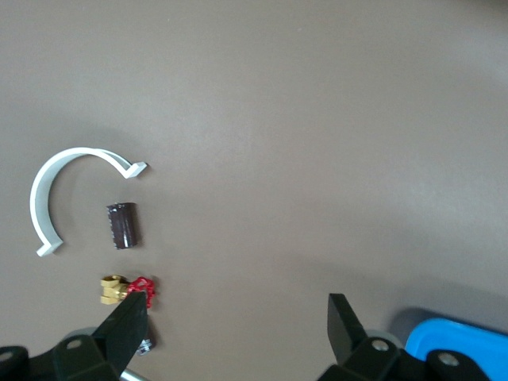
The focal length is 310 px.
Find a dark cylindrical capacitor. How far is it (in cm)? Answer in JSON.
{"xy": [121, 225], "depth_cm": 41.6}
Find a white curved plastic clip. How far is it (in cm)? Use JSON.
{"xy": [41, 198], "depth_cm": 43.5}
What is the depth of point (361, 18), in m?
0.39
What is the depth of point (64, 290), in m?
0.46
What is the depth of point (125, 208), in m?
0.42
